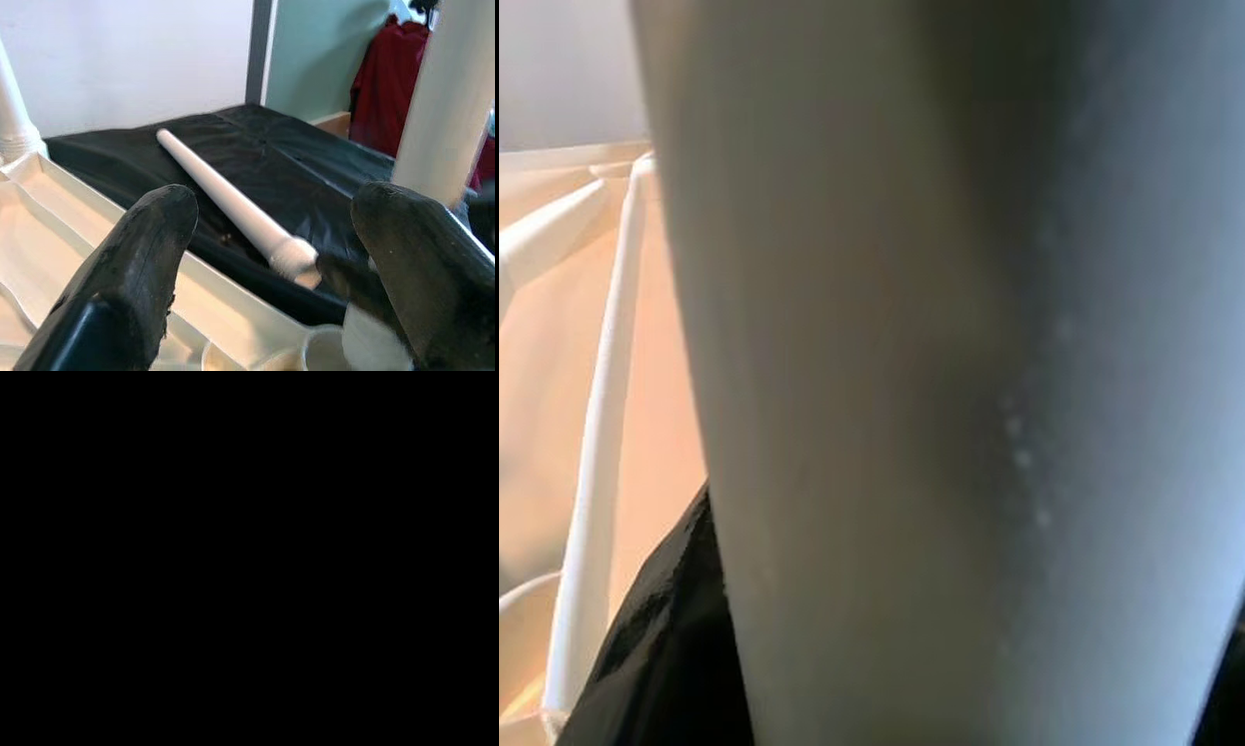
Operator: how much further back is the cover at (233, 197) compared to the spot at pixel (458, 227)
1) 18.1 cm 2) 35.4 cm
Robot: 2) 35.4 cm
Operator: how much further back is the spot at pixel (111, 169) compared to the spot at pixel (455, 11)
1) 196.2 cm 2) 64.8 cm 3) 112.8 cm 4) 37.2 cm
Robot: 4) 37.2 cm
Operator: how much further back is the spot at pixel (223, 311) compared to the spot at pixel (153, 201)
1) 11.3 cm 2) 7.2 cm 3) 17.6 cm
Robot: 3) 17.6 cm
